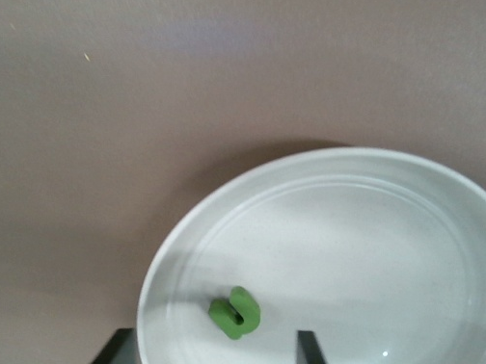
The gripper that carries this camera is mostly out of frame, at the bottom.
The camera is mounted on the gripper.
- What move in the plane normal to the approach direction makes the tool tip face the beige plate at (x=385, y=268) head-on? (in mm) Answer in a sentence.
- You point straight at the beige plate at (x=385, y=268) after moving 86 millimeters right and 26 millimeters up.
